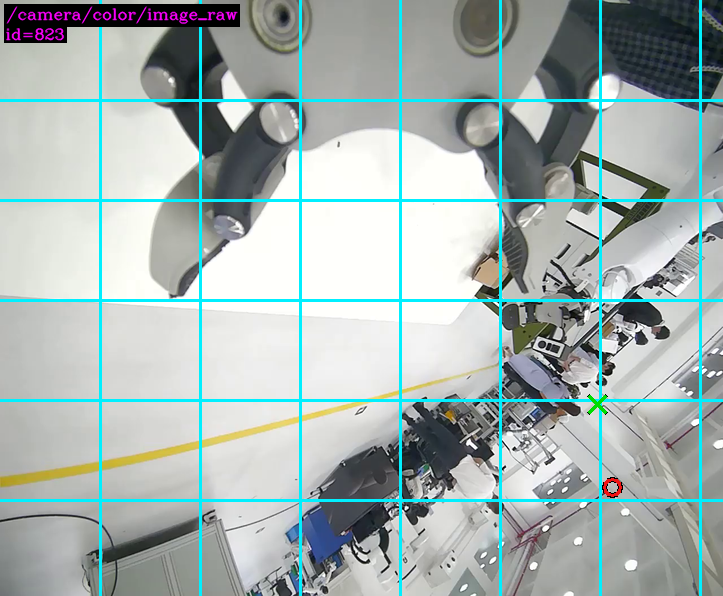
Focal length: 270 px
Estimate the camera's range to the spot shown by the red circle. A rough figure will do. I'd estimate 3.4 meters.
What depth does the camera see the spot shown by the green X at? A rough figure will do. About 4.5 meters.
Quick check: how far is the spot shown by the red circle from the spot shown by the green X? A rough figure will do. 1.6 meters or so.
